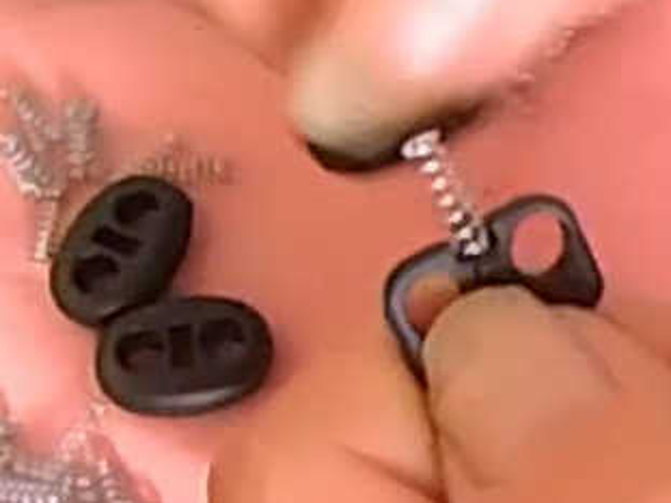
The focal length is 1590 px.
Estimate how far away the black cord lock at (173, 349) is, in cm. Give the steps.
Edges: (94, 358), (274, 358)
Physical size ≈ 2.3 cm
Size in the image = 274 - 94 = 180 px
Distance = focal length · physical size / size in the image = 1590 · 2.3 / 180 = 20.3 cm
